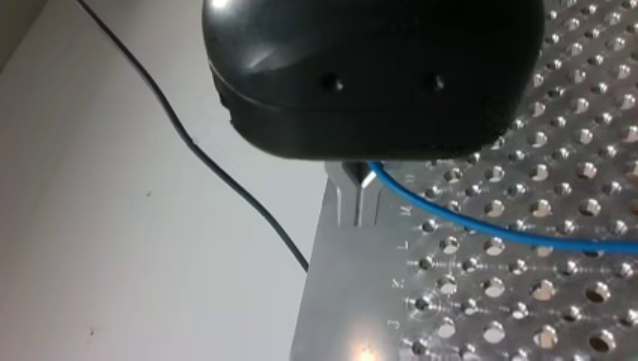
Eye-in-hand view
the spot at pixel (x=608, y=78) z distance from camera: 236 mm.
the spot at pixel (x=315, y=265) observed depth: 242 mm.
depth of the spot at pixel (x=578, y=113): 233 mm.
camera range to the spot at pixel (x=410, y=298): 215 mm.
